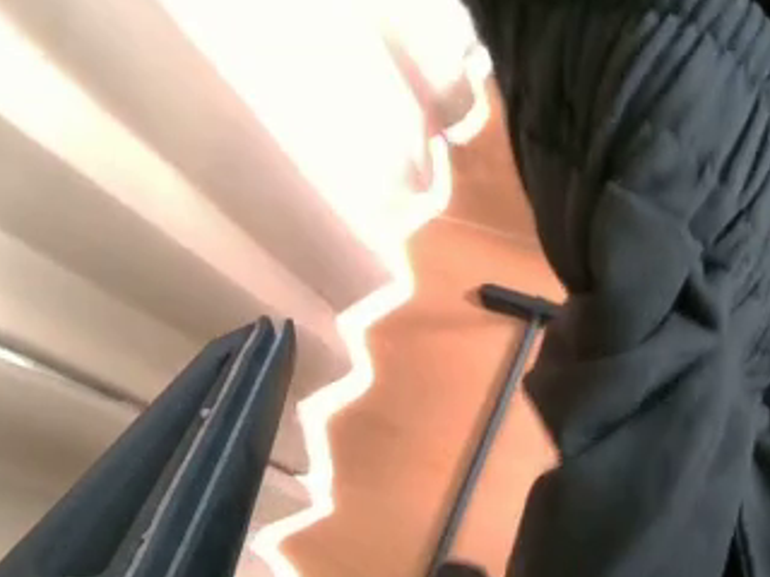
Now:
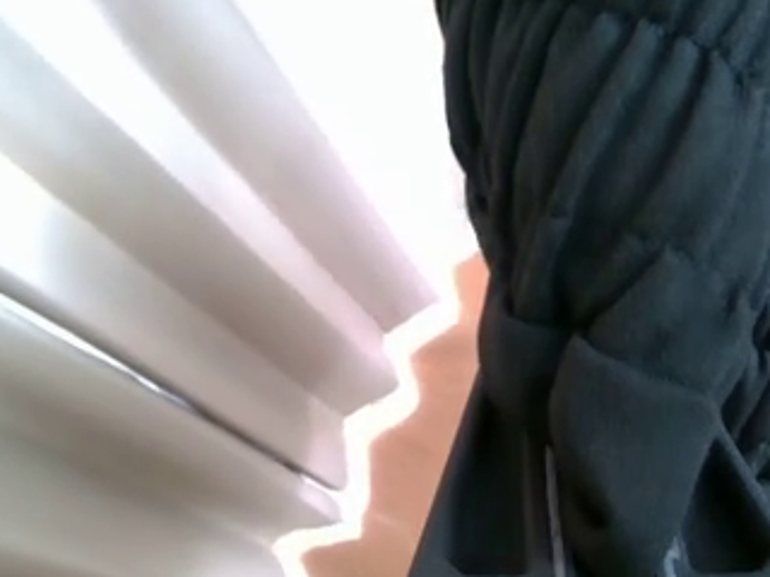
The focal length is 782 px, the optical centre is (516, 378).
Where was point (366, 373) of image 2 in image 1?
[320, 356]
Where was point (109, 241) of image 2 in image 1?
[35, 254]
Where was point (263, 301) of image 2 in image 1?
[207, 297]
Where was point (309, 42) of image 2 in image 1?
[226, 18]
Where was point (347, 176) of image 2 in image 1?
[281, 157]
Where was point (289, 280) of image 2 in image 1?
[232, 271]
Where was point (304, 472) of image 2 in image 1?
[268, 463]
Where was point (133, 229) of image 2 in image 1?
[60, 238]
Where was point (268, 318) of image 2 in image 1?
[214, 313]
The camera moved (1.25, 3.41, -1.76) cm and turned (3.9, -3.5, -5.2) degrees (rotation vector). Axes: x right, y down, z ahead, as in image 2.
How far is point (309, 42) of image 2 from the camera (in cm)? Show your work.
In image 1: (226, 18)
Lens distortion: small
Without the rotation = (226, 18) rotated by (-3.9, 3.5, 5.2) degrees = (316, 65)
Parallax in y = 65 - 42 = 23 px
Pixels from centre = 65 - 378 = -313 px
Depth = (focal length * move down - pixels from centre * move ahead) / parallax = (782 * 3.41 - (-313) * (-1.76)) / 23 = (2666.62 - 550.88) / 23 = 2115.74 / 23 = 92.0 cm
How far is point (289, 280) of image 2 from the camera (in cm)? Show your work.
In image 1: (232, 271)
Lens distortion: small
Without the rotation = (232, 271) rotated by (-3.9, 3.5, 5.2) degrees = (295, 304)
Parallax in y = 304 - 280 = 24 px
Pixels from centre = 304 - 378 = -74 px
Depth = (focal length * move down - pixels from centre * move ahead) / parallax = (782 * 3.41 - (-74) * (-1.76)) / 24 = (2666.62 - 130.24) / 24 = 2536.38 / 24 = 105.7 cm
